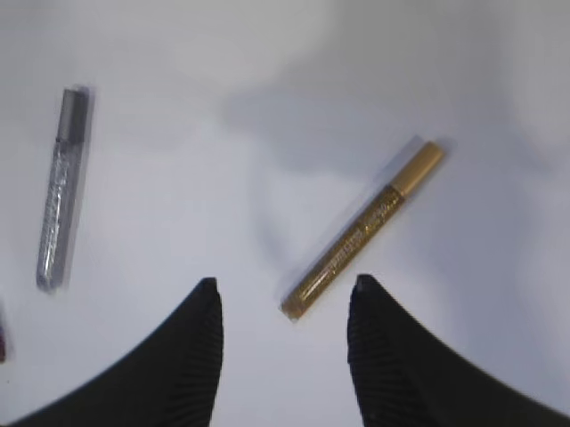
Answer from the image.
**How much further along its pointing direction must the tool tip go to reach the level of the gold glue at pixel (364, 230)? (in inches) Digits only.**
4.6

**How much further along its pointing direction must the tool tip go to reach the level of the silver-blue glue at pixel (60, 189)? (in inches) Digits only.**
6.3

**State whether the gold glue at pixel (364, 230) appears left or right of the gripper.**
right

**To get my fingers lined up with the silver-blue glue at pixel (60, 189), which way and how far do I move sideways? (in inches) Digits only. Use signs: + is left.**
5.4

